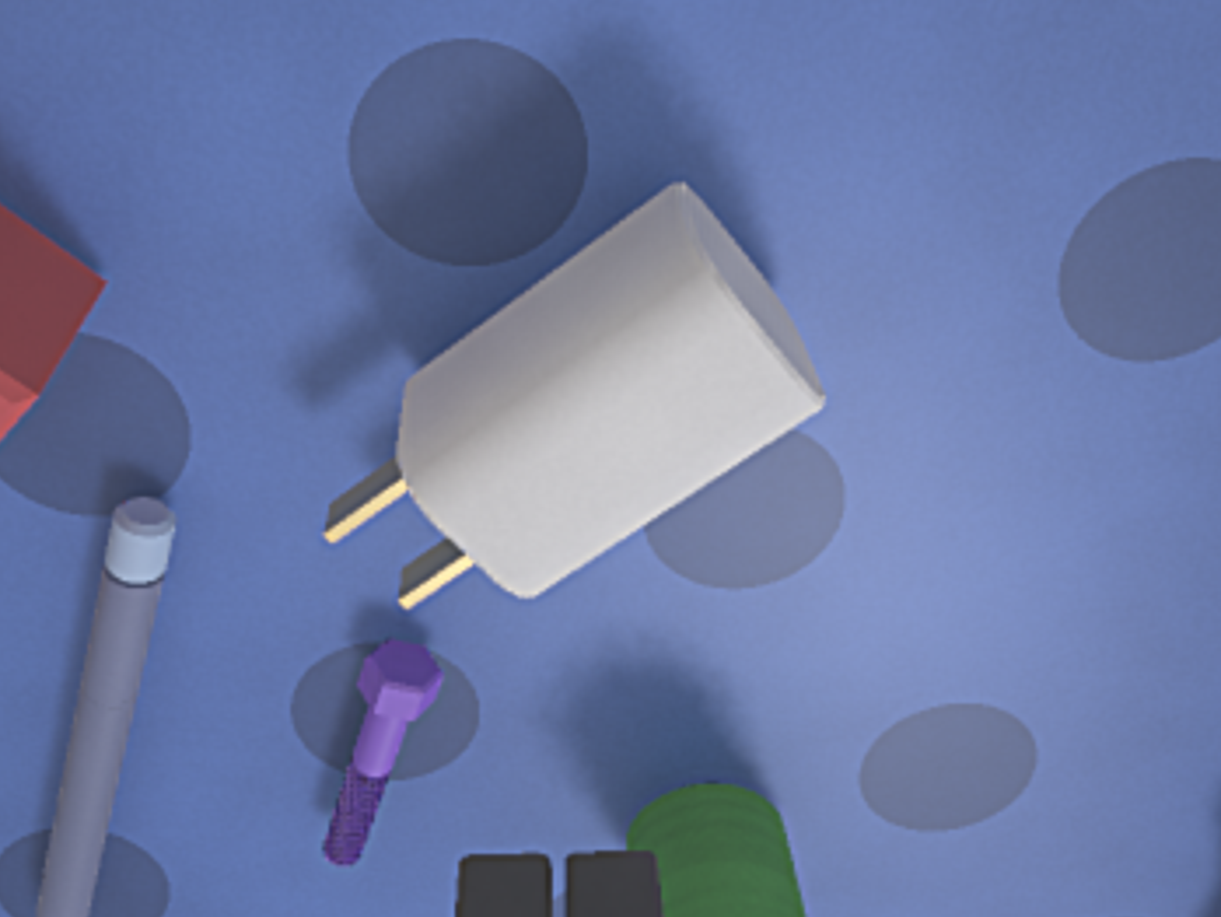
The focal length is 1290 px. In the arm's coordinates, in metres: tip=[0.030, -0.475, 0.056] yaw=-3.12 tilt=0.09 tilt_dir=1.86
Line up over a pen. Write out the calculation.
Pen: at (103, 715)
Where the gripper would land: (537, 446)
Offset right in the picture ~ -0.058 m
Offset up in the picture ~ -0.053 m
Picture right, in the arm's axes = (cos(yaw), sin(yaw)) = (cos(-3.12), sin(-3.12)) = (-1.000, -0.022)
Picture up, in the arm's axes = (-sin(yaw), cos(yaw)) = (0.022, -1.000)
Move = offset right * picture right + offset up * picture up = -0.058 * (-1.000, -0.022) + (-0.053) * (0.022, -1.000) = (0.057, 0.054) m
Target = tip + move = (0.030, -0.475) + (0.057, 0.054) = (0.087, -0.421) m
Length of the move = sqrt(0.057**2 + 0.054**2) = 0.079 m
Lined up to begin with (within 0.02 m)? 0.079 >= 0.02, so no
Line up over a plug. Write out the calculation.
Plug: at (593, 404)
Where the gripper would land: (537, 446)
Offset right in the picture ~ 0.005 m
Offset up in the picture ~ 0.005 m
Picture right, in the arm's axes = (cos(yaw), sin(yaw)) = (cos(-3.12), sin(-3.12)) = (-1.000, -0.022)
Picture up, in the arm's axes = (-sin(yaw), cos(yaw)) = (0.022, -1.000)
Move = offset right * picture right + offset up * picture up = 0.005 * (-1.000, -0.022) + 0.005 * (0.022, -1.000) = (-0.005, -0.005) m
Target = tip + move = (0.030, -0.475) + (-0.005, -0.005) = (0.025, -0.480) m
Length of the move = sqrt((-0.005)**2 + (-0.005)**2) = 0.007 m
Lined up to begin with (within 0.02 m)? 0.007 < 0.02, so yes
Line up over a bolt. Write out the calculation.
Bolt: at (393, 701)
Where the gripper would land: (537, 446)
Offset right in the picture ~ -0.019 m
Offset up in the picture ~ -0.051 m
Picture right, in the arm's axes = (cos(yaw), sin(yaw)) = (cos(-3.12), sin(-3.12)) = (-1.000, -0.022)
Picture up, in the arm's axes = (-sin(yaw), cos(yaw)) = (0.022, -1.000)
Move = offset right * picture right + offset up * picture up = -0.019 * (-1.000, -0.022) + (-0.051) * (0.022, -1.000) = (0.018, 0.051) m
Target = tip + move = (0.030, -0.475) + (0.018, 0.051) = (0.048, -0.424) m
Length of the move = sqrt(0.018**2 + 0.051**2) = 0.054 m
Lined up to begin with (within 0.02 m)? 0.054 >= 0.02, so no
